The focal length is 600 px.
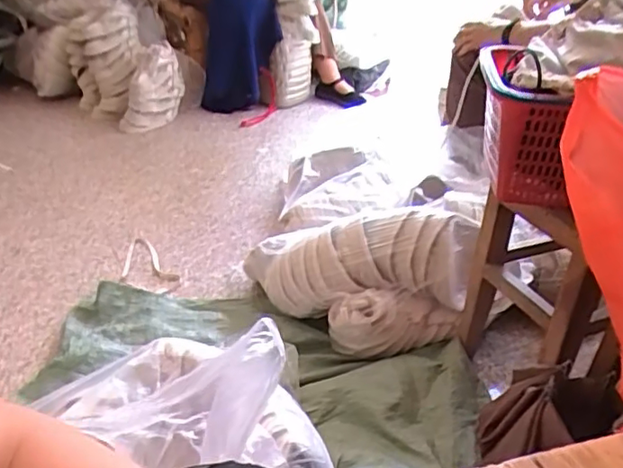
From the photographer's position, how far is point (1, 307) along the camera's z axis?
3.928 feet

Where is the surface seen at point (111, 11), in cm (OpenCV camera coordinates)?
(-52.0, -57.8, 154.8)

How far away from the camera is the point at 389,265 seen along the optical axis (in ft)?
3.616

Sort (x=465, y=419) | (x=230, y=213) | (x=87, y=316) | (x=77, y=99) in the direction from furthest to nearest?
(x=77, y=99), (x=230, y=213), (x=87, y=316), (x=465, y=419)

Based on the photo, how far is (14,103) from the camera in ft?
6.212

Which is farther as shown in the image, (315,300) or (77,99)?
(77,99)

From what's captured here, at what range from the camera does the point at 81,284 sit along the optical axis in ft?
4.164

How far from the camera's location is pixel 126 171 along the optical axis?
1.679 meters

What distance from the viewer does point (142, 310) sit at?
1208 mm

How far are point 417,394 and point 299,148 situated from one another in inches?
38.51

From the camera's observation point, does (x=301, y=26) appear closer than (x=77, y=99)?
No

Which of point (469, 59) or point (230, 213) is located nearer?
point (230, 213)

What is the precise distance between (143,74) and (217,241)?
56.6cm

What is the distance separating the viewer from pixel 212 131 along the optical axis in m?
1.926

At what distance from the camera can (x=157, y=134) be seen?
1.871m

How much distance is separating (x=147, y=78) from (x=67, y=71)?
11.39 inches

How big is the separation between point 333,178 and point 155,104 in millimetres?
656

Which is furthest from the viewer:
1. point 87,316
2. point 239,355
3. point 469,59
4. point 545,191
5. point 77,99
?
point 77,99

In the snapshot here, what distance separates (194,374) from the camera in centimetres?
79.5

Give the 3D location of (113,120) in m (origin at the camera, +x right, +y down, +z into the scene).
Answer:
(-0.602, -0.347, 1.818)

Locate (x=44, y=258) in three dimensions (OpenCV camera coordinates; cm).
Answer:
(-58.7, 5.4, 131.2)

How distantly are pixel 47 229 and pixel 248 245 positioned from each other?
50.4cm

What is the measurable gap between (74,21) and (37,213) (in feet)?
1.656
